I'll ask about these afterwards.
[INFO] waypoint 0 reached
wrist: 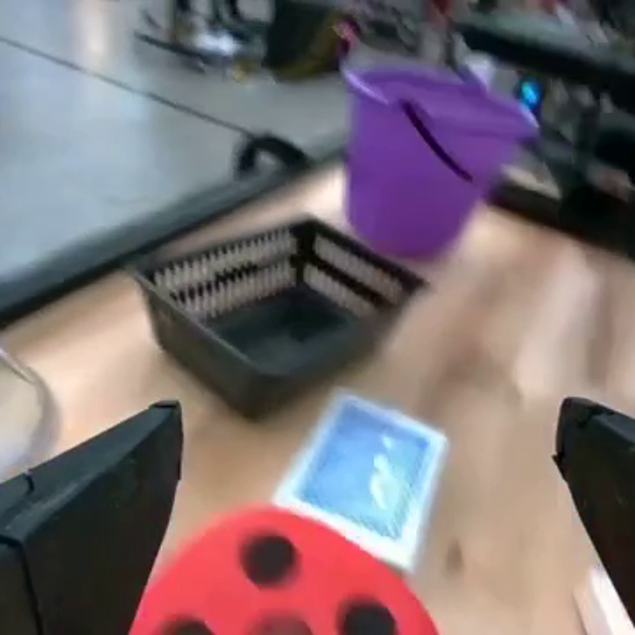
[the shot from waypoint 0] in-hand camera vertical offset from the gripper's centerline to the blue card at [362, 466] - down 10.6 cm
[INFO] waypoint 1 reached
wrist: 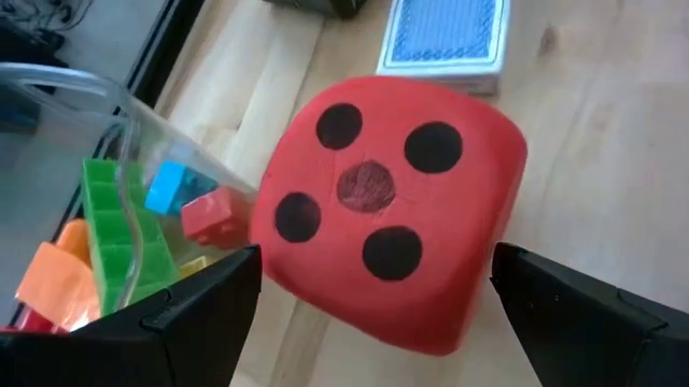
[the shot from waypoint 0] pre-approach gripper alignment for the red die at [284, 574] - left 2.1 cm and down 6.4 cm
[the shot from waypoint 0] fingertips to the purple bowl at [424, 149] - right 6.5 cm, up 3.2 cm and forward 35.3 cm
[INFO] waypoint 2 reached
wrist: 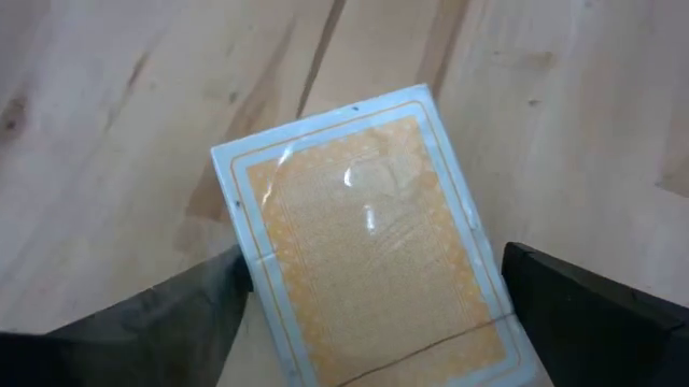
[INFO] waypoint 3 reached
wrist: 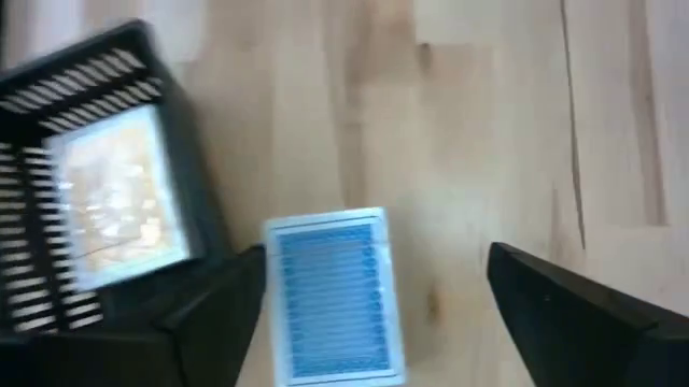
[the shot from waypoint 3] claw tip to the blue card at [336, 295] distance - 7.8 cm
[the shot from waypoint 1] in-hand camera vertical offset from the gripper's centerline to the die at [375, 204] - up 1.8 cm
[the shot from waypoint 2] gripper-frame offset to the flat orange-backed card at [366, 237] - left 0.5 cm, up 1.4 cm and back 1.3 cm
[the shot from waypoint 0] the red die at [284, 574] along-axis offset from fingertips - 2.8 cm
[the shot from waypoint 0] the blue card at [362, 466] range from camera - 28.0 cm
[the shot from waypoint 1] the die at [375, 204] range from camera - 10.3 cm
